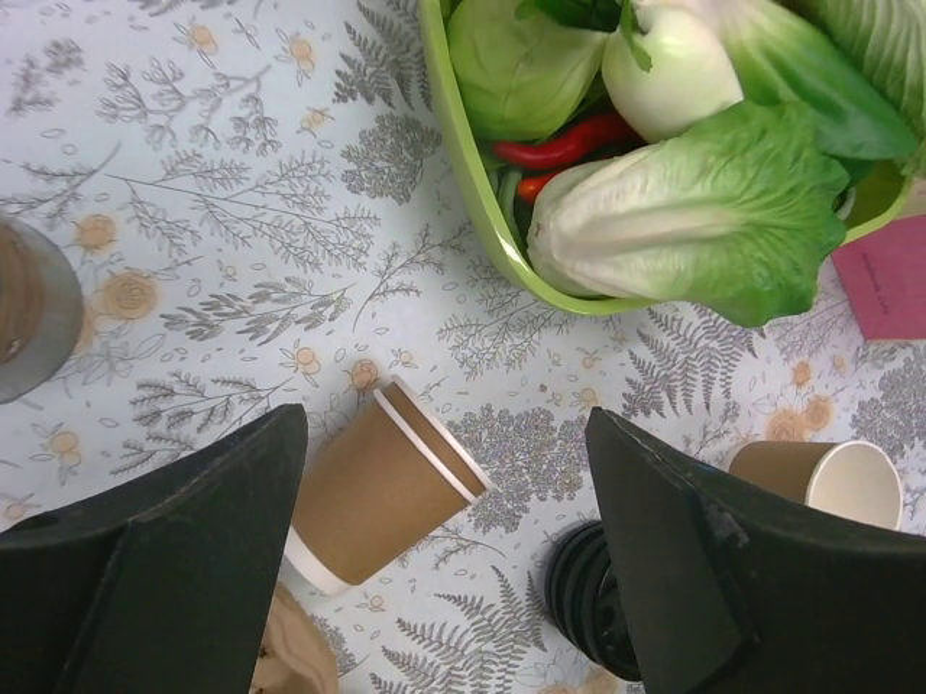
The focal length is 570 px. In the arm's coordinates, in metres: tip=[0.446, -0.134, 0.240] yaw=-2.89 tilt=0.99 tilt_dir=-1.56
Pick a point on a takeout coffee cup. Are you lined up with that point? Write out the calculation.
Takeout coffee cup: at (394, 476)
Spot straight below the gripper: (330, 401)
Gap right in the image ~ 0.023 m
Gap up in the image ~ -0.037 m
Image right, in the arm's axes = (cos(yaw), sin(yaw)) = (cos(-2.89), sin(-2.89)) = (-0.969, -0.249)
Image up, in the arm's axes = (-sin(yaw), cos(yaw)) = (0.249, -0.969)
Move = gap right * image right + gap up * image up = 0.023 * (-0.969, -0.249) + (-0.037) * (0.249, -0.969) = (-0.032, 0.030) m
Target = tip + move = (0.446, -0.134) + (-0.032, 0.030) = (0.414, -0.104) m
Distance to move = sqrt((-0.032)**2 + 0.030**2) = 0.044 m
Lined up (within 0.02 m)? 0.044 >= 0.02, so no
